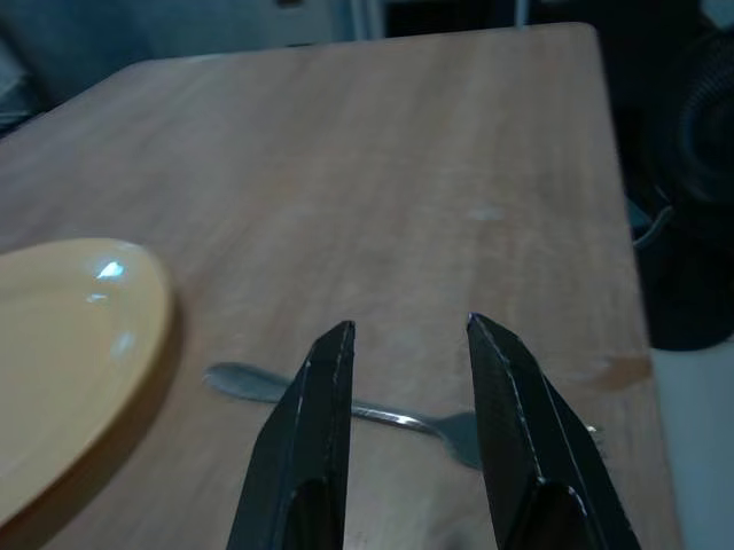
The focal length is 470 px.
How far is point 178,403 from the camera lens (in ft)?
0.766

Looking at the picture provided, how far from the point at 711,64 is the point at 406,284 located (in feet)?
2.745

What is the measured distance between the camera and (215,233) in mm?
349

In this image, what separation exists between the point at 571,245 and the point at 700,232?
0.822 m

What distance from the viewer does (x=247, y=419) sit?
22.1 centimetres

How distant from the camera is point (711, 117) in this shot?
0.808 meters

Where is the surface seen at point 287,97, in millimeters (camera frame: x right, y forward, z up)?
(-94, 532, 198)

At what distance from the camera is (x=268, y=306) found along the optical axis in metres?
0.278

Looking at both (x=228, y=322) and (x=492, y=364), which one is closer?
(x=492, y=364)

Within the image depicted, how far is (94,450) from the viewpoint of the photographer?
223 mm

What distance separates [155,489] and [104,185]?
350 mm

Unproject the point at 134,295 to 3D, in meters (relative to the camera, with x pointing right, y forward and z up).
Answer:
(-0.147, 0.292, -0.014)

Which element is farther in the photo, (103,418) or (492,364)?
(103,418)

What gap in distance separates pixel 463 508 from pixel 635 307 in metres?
0.133

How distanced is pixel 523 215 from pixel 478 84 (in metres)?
0.220

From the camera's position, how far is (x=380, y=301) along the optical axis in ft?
0.867

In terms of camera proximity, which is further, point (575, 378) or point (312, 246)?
point (312, 246)

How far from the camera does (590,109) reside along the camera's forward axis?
382 millimetres

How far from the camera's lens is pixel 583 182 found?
1.025 feet

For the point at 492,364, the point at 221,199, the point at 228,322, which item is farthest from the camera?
the point at 221,199

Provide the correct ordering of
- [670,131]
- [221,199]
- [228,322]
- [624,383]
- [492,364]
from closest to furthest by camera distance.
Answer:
[492,364]
[624,383]
[228,322]
[221,199]
[670,131]

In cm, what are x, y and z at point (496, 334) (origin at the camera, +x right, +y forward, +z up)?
(2.5, 9.4, -1.2)
